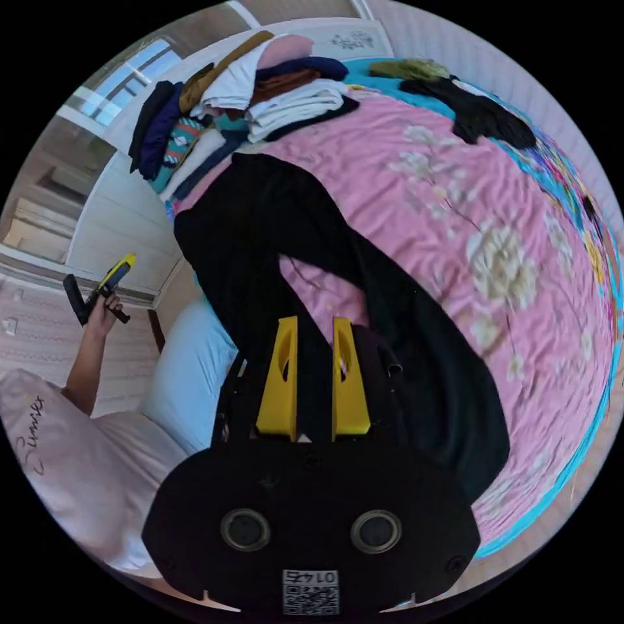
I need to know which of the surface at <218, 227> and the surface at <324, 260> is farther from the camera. the surface at <218, 227>
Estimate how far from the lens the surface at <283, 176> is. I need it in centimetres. about 30.9 cm
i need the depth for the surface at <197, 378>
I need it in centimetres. about 31.8 cm
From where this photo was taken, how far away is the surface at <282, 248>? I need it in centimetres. about 29.3 cm
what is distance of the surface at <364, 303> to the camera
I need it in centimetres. about 24.9 cm
